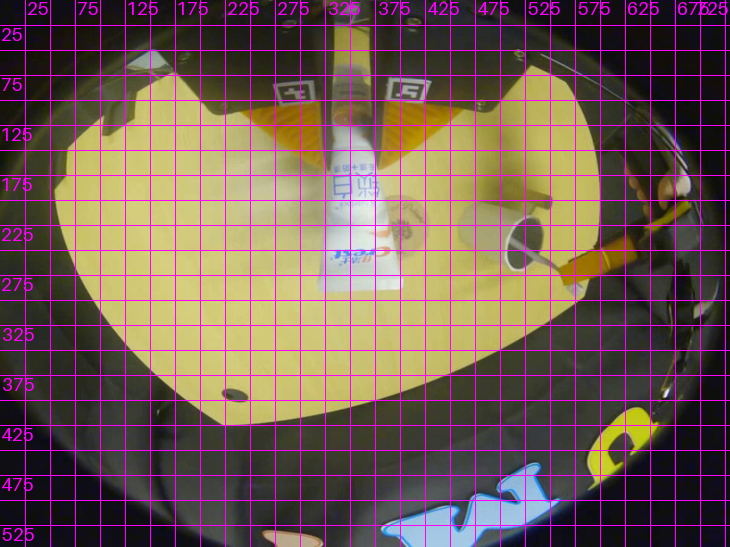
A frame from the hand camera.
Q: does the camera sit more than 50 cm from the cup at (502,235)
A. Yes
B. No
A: B. No
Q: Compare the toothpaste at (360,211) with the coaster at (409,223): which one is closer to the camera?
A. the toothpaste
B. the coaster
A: A. the toothpaste
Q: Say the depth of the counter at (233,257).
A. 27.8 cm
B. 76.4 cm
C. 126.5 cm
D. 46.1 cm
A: A. 27.8 cm
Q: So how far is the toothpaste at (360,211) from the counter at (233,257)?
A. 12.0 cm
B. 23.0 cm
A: B. 23.0 cm
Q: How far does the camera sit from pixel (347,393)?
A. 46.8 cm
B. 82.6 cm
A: A. 46.8 cm
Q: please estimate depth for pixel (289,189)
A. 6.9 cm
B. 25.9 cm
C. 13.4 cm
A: B. 25.9 cm
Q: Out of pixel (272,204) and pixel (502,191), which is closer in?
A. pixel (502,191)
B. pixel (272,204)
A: B. pixel (272,204)
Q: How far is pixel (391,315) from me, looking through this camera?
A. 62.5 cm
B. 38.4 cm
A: B. 38.4 cm
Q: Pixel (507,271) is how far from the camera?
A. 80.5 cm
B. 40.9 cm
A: B. 40.9 cm
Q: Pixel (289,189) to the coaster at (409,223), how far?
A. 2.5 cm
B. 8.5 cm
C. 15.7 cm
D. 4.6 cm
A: C. 15.7 cm
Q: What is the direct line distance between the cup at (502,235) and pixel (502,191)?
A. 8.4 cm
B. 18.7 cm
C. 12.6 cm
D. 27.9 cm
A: C. 12.6 cm
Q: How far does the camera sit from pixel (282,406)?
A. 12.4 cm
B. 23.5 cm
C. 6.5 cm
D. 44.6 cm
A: D. 44.6 cm
